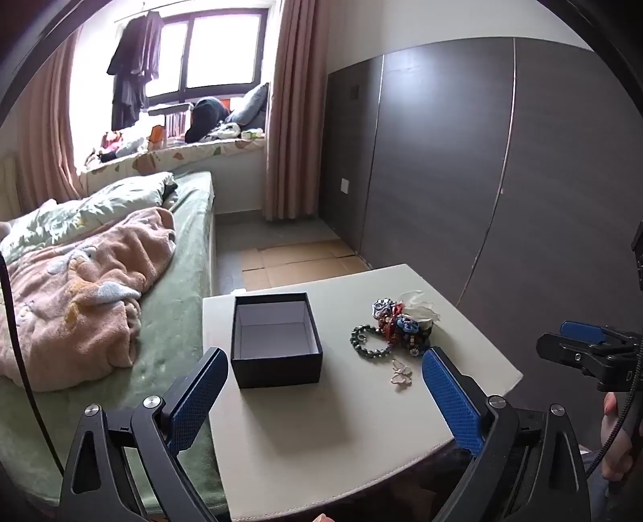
From where this photo was taken, how far away is the spot at pixel (418, 386)?
Approx. 28.9 cm
From where this photo was taken, how far away is the spot at pixel (507, 437)?
Approx. 4.5 cm
From where this photo was taken, how far away is the spot at pixel (516, 324)?
Approx. 57.1 cm
From where this photo was taken, how far away is the spot at pixel (185, 288)?
Approx. 42.4 cm
From where this photo was taken, how far away is the spot at pixel (347, 88)?
Approx. 118.2 cm
